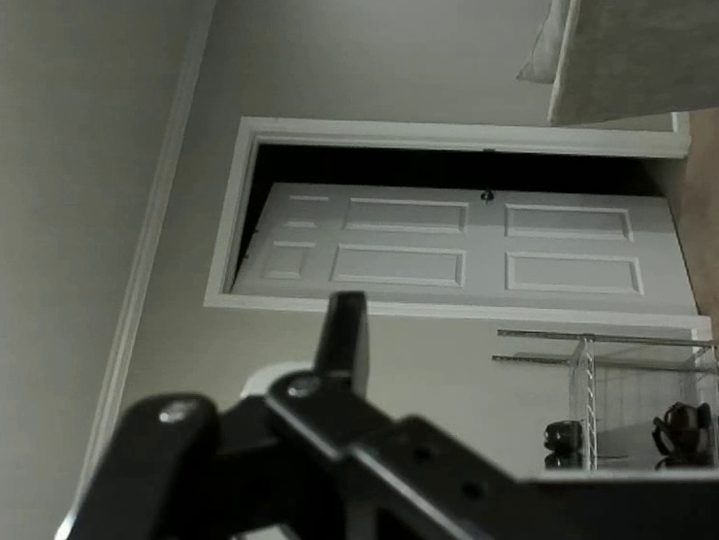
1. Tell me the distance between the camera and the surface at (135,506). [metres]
0.09
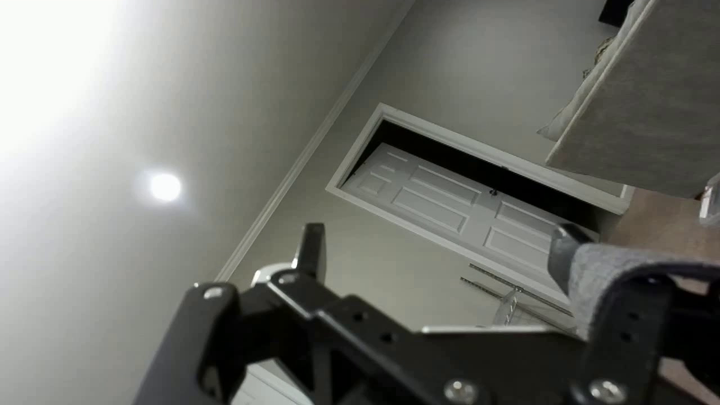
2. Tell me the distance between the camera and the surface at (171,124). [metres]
2.08
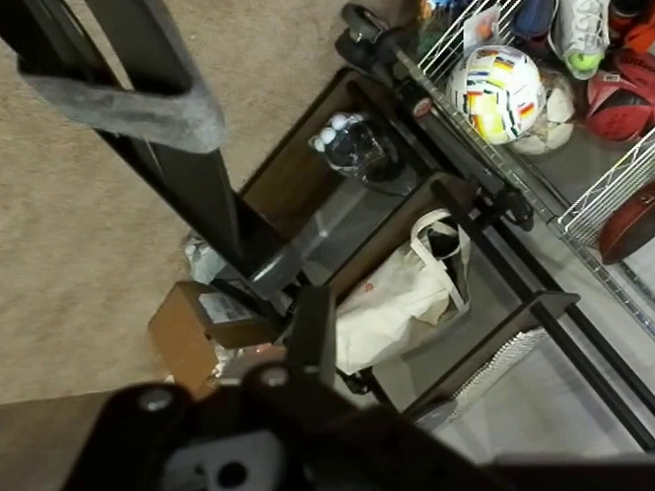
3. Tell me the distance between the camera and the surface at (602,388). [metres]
1.15
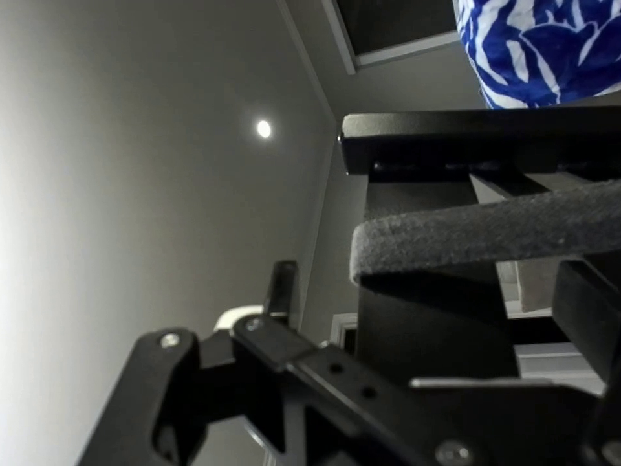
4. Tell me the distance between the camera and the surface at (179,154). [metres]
2.80
